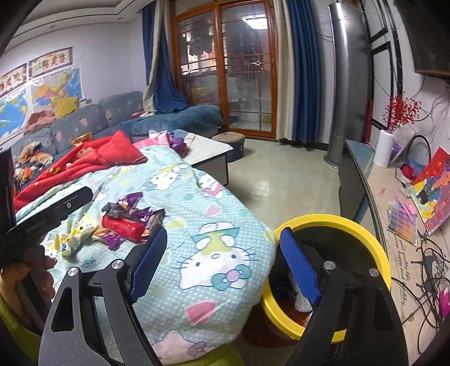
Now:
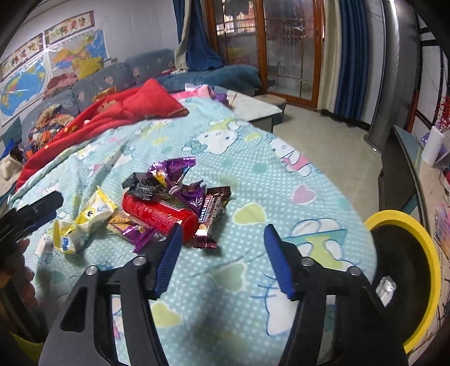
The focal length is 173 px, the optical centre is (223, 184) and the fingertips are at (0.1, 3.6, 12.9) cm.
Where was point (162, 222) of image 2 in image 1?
[124, 229]
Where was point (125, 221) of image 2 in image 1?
[103, 230]
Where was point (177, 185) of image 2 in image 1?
[133, 209]
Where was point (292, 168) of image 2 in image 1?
[211, 194]
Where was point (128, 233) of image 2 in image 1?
[105, 237]
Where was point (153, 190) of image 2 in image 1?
[120, 212]
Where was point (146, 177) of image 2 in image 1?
[116, 205]
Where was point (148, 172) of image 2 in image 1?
[117, 202]
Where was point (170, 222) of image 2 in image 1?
[128, 229]
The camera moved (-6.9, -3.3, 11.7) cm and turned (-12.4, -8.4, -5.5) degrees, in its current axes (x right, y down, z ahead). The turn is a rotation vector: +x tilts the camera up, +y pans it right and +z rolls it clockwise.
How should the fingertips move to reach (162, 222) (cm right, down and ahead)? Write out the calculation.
Match in image 1: (124, 229)
Lens distortion: too large to triangulate
Estimated depth ~ 15.7 cm
Right of the camera ~ -5.9 cm
Down from the camera ~ 3.6 cm
From the fingertips = (right, down, depth) - fingertips = (-5.9, 3.6, 15.7) - (0.1, 3.6, 12.9) = (-6.0, 0.0, 2.8) cm
Is that point where the fingertips would close? no
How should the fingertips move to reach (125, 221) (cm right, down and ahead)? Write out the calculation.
Match in image 1: (103, 230)
Lens distortion: too large to triangulate
Estimated depth ~ 15.9 cm
Right of the camera ~ -10.4 cm
Down from the camera ~ 3.9 cm
From the fingertips = (right, down, depth) - fingertips = (-10.4, 3.9, 15.9) - (0.1, 3.6, 12.9) = (-10.5, 0.3, 3.0) cm
Is that point where the fingertips would close? no
